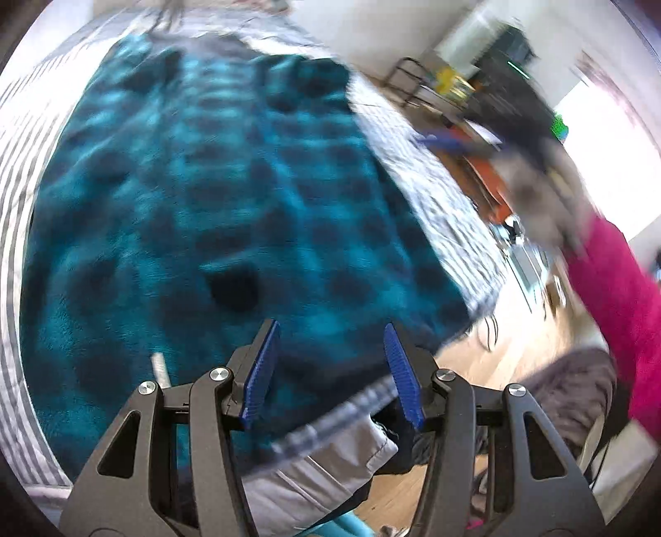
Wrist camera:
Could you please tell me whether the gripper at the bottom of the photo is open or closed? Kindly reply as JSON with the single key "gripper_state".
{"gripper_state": "open"}

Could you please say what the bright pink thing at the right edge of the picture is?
It is a sleeve on a person's arm.

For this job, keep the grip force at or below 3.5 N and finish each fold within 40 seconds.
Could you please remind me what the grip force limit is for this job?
The grip force limit is 3.5 N.

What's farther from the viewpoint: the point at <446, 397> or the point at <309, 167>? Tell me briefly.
the point at <309, 167>

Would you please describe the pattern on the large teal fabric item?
It has a checked, plaid-like pattern in teal and darker shades.

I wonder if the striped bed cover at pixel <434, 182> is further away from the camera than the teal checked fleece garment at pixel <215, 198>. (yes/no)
Yes.

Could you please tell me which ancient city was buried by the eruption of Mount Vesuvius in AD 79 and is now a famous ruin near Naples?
Pompeii

